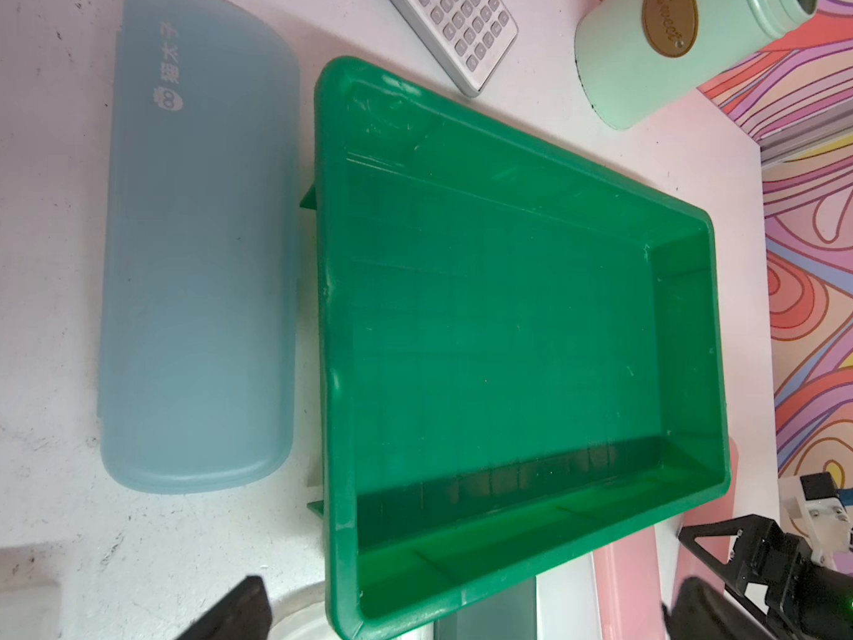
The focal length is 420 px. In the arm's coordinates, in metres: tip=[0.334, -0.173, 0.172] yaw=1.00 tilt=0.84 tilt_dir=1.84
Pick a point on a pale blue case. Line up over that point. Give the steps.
Pale blue case: at (199, 312)
Going straight down, the gripper lands at: (325, 519)
Error right in the image: about -0.047 m
Error up in the image: about 0.084 m
Image right, in the arm's axes = (cos(yaw), sin(yaw)) = (cos(1.00), sin(1.00)) = (0.540, 0.841)
Image up, in the arm's axes = (-sin(yaw), cos(yaw)) = (-0.841, 0.540)
Move = error right * image right + error up * image up = -0.047 * (0.540, 0.841) + 0.084 * (-0.841, 0.540) = (-0.096, 0.006) m
Target = tip + move = (0.334, -0.173) + (-0.096, 0.006) = (0.238, -0.167) m
Length of the move = sqrt((-0.096)^2 + 0.006^2) = 0.096 m
Lined up to begin with (within 0.02 m)? 0.096 >= 0.02, so no
